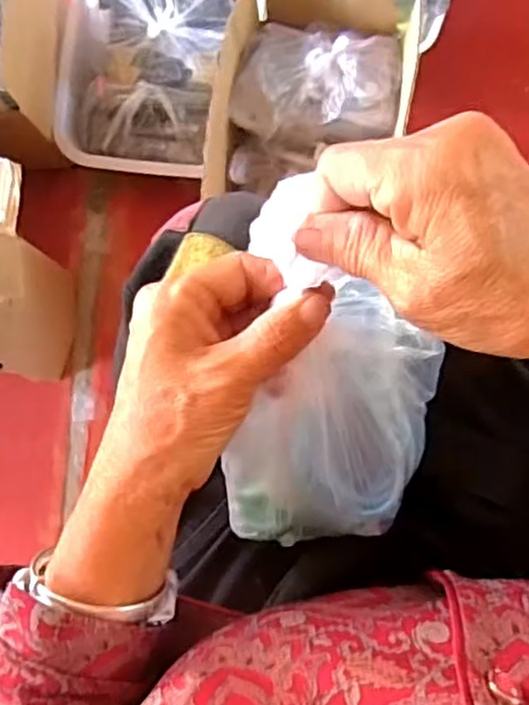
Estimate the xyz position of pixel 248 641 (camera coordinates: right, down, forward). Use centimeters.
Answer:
(-0.6, 11.2, 25.6)

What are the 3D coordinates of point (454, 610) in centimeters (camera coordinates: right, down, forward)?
(7.0, 9.5, 24.6)

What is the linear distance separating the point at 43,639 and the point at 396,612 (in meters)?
0.144

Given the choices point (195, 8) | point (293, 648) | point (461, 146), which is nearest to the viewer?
point (461, 146)

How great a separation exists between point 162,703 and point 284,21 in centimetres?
63.4

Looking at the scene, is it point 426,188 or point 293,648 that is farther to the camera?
point 293,648

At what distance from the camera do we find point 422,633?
0.247 metres

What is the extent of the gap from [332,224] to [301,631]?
6.03 inches

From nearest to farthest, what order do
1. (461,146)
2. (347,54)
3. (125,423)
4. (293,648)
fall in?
(461,146) < (293,648) < (125,423) < (347,54)

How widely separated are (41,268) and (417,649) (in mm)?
589

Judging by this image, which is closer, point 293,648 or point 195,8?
point 293,648

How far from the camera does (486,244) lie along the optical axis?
222mm

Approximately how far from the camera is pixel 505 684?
0.710ft

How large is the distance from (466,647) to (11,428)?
696mm

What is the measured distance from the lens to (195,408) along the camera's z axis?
0.265m

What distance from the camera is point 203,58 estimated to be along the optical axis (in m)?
0.768

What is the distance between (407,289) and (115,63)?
66.8 centimetres

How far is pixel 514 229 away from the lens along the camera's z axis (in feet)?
0.730

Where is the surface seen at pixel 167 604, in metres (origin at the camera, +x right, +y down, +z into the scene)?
(-0.045, 0.116, 0.306)

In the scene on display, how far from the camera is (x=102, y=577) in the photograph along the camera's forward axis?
0.904ft

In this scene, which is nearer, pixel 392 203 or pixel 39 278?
pixel 392 203

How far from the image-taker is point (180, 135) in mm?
767

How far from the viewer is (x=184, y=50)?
2.509 ft
